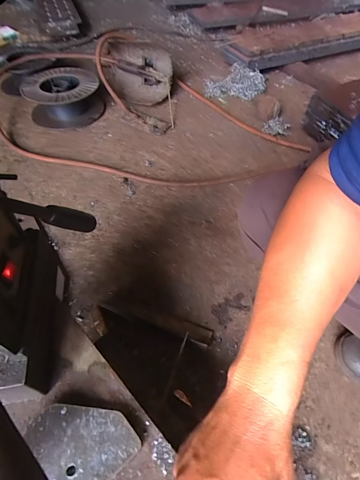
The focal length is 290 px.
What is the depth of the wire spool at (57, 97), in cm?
108.9
